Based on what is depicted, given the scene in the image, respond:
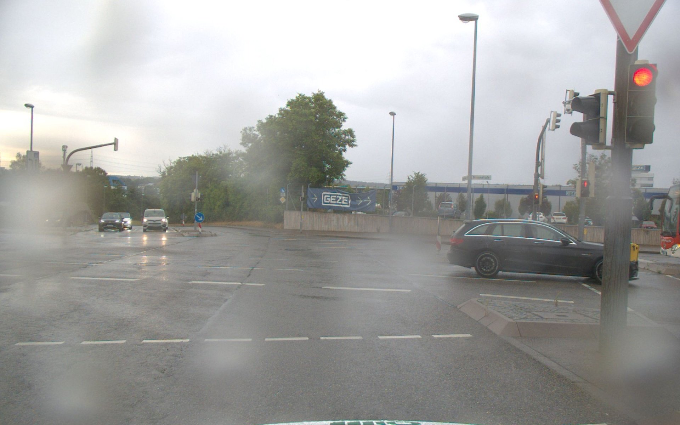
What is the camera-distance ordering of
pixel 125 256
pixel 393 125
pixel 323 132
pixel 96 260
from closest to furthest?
pixel 96 260, pixel 125 256, pixel 393 125, pixel 323 132

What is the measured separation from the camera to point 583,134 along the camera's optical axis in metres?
6.44

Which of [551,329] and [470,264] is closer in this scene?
[551,329]

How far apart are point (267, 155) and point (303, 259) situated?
39.4m

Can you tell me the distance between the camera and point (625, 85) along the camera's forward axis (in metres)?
6.33

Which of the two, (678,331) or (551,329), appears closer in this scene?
(551,329)

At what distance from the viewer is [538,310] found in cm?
842

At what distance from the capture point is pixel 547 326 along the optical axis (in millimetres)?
7438

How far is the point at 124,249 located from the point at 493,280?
16009mm

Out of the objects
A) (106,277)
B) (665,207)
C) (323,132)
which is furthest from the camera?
(323,132)

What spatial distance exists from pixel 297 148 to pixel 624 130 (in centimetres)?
4393

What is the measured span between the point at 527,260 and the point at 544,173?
18987 millimetres

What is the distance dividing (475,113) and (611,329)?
46.5ft

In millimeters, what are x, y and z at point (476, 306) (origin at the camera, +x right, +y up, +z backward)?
(2047, -1442, -8914)

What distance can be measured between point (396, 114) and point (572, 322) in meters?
32.4

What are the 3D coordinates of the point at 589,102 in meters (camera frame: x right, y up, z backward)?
(2.69, 1.12, -6.32)

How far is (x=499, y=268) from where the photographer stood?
570 inches

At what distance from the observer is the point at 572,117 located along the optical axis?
660 cm

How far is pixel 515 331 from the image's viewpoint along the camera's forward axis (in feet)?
24.1

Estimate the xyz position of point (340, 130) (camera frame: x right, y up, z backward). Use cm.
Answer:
(-45, 668, -5121)

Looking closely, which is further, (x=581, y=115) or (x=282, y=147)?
(x=282, y=147)

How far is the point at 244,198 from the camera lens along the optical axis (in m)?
70.2

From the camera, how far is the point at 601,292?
11874 millimetres
